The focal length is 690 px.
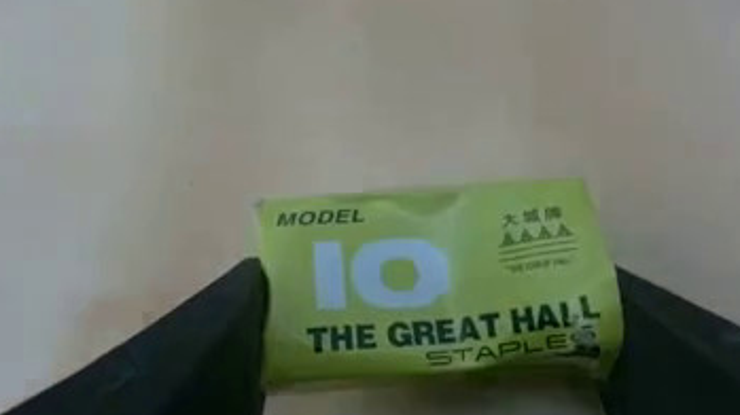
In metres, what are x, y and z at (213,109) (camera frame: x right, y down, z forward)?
(-0.032, -0.020, 0.140)

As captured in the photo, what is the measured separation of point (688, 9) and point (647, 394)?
0.081 metres

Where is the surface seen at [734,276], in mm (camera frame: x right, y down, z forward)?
(57, 11, 108)

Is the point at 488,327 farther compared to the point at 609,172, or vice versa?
the point at 609,172

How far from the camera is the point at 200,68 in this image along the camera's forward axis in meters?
0.146

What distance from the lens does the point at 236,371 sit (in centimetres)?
8.5

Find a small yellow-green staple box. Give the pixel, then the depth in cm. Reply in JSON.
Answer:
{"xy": [431, 295], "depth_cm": 9.5}

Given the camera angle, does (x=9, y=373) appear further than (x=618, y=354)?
Yes

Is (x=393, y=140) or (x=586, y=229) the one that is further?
(x=393, y=140)

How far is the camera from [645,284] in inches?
3.81

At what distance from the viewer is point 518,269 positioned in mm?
95

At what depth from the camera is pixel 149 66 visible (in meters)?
0.149

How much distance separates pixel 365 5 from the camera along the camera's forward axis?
14.5cm

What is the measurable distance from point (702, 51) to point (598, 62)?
0.062ft

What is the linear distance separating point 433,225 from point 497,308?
0.015 metres

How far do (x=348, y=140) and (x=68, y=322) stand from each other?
2.39 inches

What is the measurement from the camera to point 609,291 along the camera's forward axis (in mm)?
94

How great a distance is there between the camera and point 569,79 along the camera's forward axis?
129mm
